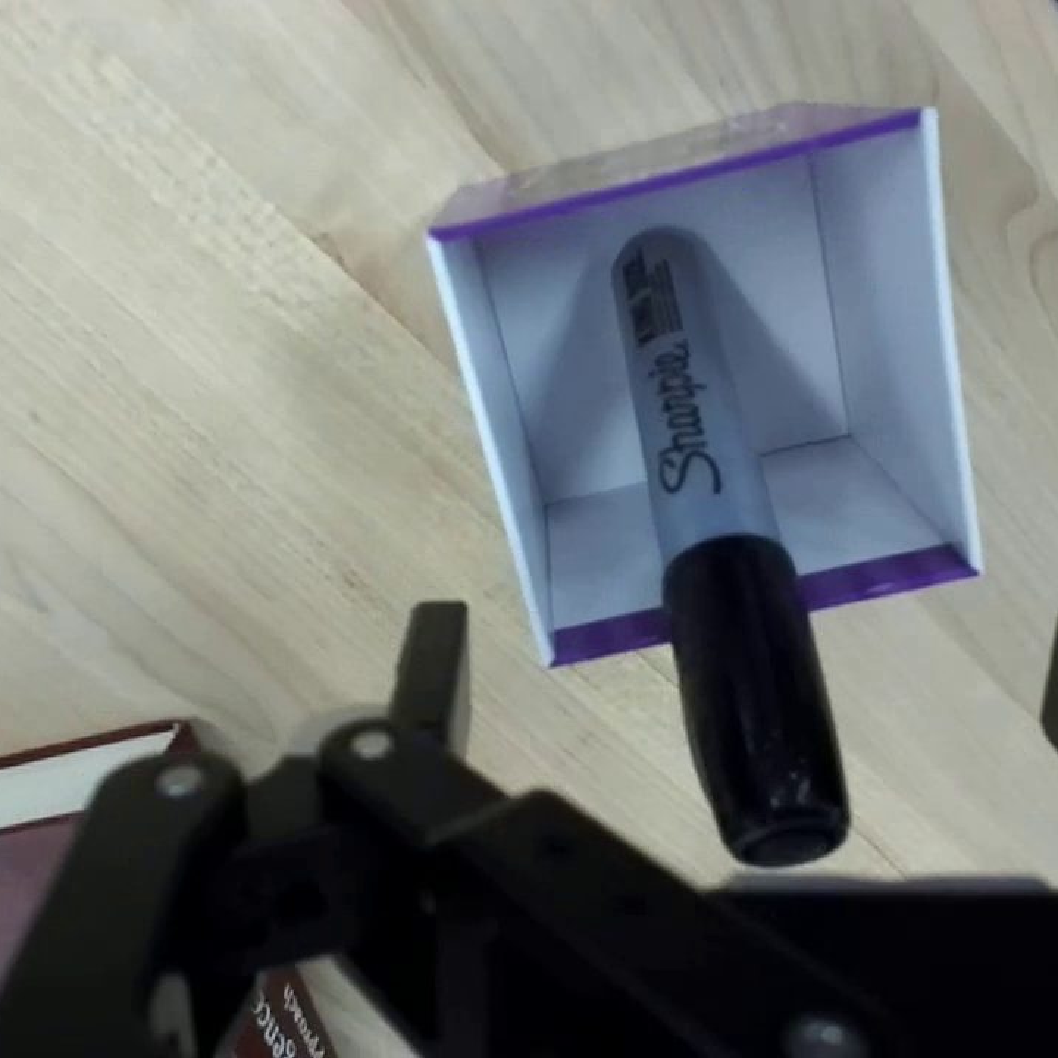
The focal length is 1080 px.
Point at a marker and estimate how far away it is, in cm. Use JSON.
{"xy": [725, 551], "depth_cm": 17.6}
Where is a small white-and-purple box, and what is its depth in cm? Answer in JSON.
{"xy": [900, 337], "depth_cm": 20.1}
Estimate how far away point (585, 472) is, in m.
0.266
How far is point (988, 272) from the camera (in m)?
0.253
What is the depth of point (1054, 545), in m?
0.280
